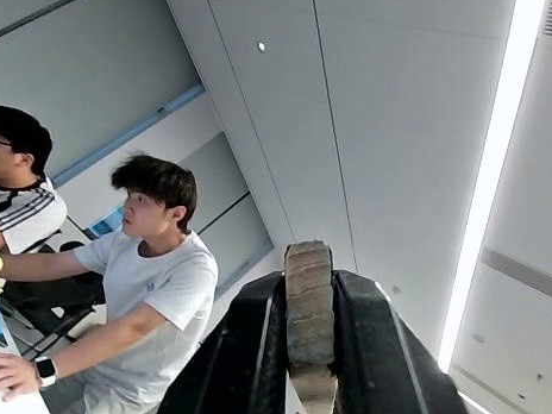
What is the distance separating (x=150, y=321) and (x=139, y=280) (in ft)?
0.540

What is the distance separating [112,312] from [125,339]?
0.217 metres

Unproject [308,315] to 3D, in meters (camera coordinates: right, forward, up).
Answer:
(0.007, 0.080, -0.025)

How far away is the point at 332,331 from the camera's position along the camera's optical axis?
0.077m

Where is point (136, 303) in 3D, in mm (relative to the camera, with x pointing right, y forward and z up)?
(-407, 1051, -285)

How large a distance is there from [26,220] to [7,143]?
0.250 metres

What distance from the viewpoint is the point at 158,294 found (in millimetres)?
997

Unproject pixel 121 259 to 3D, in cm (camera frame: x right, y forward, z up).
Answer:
(-46.8, 111.8, -16.4)

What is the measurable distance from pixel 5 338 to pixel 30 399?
0.654ft

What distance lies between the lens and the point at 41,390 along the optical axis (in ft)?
3.323

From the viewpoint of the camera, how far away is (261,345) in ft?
0.211

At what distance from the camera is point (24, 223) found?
1.269 metres

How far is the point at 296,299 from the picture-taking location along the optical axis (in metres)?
0.082

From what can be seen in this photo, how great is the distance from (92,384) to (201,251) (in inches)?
19.46

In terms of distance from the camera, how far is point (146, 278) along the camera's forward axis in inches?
42.29

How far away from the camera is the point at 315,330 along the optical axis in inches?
3.06

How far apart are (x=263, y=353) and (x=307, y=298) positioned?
0.071ft

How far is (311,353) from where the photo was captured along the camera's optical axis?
0.249 feet
